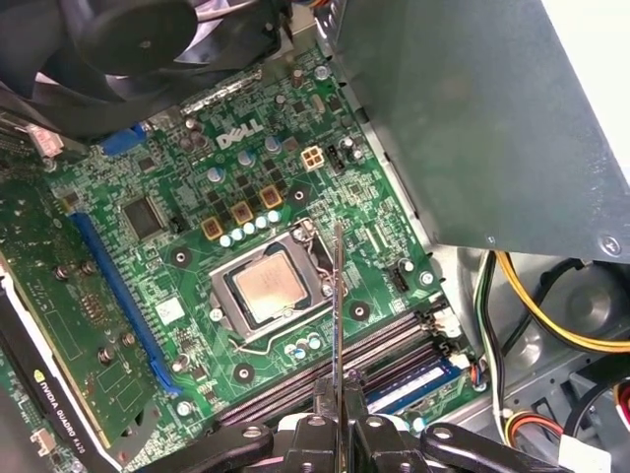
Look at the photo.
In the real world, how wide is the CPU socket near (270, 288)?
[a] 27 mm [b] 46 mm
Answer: b
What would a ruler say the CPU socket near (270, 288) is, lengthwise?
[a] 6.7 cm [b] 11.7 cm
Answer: a
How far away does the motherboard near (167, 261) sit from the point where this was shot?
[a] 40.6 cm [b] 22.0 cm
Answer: b
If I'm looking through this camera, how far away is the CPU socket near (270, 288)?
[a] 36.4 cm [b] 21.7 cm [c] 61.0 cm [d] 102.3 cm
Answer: b
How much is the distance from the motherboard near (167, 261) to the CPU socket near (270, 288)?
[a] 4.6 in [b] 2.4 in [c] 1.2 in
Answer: b
